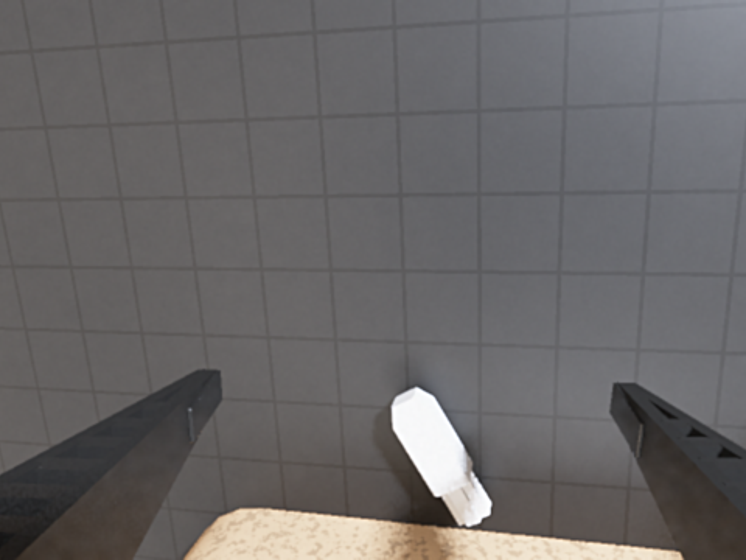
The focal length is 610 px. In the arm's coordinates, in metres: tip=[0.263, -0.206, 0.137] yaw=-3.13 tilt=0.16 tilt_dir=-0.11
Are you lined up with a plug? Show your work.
Plug: pixel (439, 455)
Going straight down, the gripper lands at: (444, 314)
Gap right in the image ≈ 0.002 m
Gap up in the image ≈ -0.045 m
Image right, in the arm's axes = (cos(yaw), sin(yaw)) = (cos(-3.13), sin(-3.13)) = (-1.000, -0.012)
Image up, in the arm's axes = (-sin(yaw), cos(yaw)) = (0.012, -1.000)
Move = gap right · image right + gap up · image up = 0.002 · (-1.000, -0.012) + (-0.045) · (0.012, -1.000) = (-0.003, 0.045) m
Target = tip + move = (0.263, -0.206) + (-0.003, 0.045) = (0.260, -0.161) m
Distance to move = √((-0.003)² + 0.045²) = 0.045 m
Lined up (within 0.02 m)? 0.045 ≥ 0.02, so no
